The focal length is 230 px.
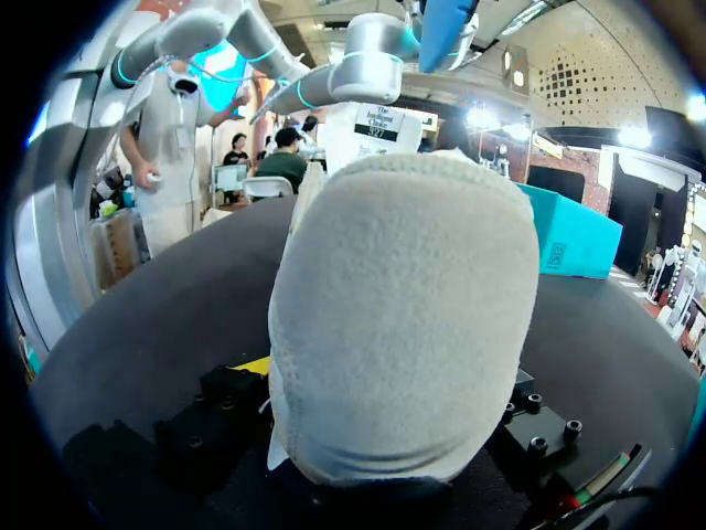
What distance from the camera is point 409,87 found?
15.347ft

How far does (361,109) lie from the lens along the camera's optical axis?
14.8 centimetres

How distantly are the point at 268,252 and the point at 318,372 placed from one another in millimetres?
296

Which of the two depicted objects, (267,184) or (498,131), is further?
(498,131)

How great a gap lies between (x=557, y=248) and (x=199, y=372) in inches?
19.33

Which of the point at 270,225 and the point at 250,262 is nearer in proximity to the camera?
the point at 250,262

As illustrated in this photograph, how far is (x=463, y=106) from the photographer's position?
4.55 meters

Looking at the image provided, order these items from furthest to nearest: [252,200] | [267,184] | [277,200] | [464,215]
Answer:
1. [252,200]
2. [267,184]
3. [277,200]
4. [464,215]

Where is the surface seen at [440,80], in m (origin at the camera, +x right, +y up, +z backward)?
(1.903, 5.047, -4.360)

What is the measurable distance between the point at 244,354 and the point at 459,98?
677.1 cm

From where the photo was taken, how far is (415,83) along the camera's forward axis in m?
4.58

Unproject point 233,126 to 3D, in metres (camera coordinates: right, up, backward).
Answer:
(-2.231, 2.395, -2.803)

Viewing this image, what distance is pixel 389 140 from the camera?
157 millimetres

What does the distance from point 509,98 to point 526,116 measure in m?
0.65

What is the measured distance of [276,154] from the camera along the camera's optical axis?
1537mm

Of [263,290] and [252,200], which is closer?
[263,290]

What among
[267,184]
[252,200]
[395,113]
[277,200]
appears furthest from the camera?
[252,200]

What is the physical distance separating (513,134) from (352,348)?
6.59 m

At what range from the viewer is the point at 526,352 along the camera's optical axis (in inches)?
6.24

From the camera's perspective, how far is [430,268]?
4.1cm

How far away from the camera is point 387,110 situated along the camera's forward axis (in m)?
0.14

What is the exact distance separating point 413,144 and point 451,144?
1168mm

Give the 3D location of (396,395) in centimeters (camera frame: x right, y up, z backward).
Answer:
(0.5, -2.4, -4.0)
